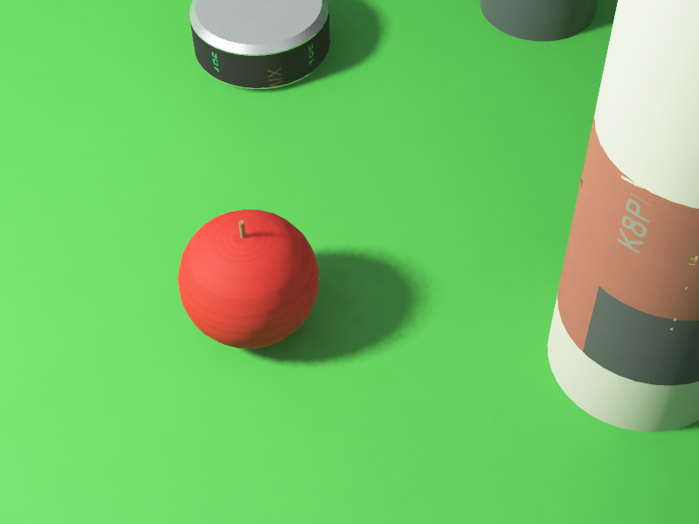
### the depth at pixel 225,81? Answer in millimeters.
Approx. 685mm

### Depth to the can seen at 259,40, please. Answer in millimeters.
Approx. 664mm

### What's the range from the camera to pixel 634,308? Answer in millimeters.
Approx. 469mm

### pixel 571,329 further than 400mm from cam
Yes

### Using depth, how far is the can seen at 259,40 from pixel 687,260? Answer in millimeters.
Approx. 319mm

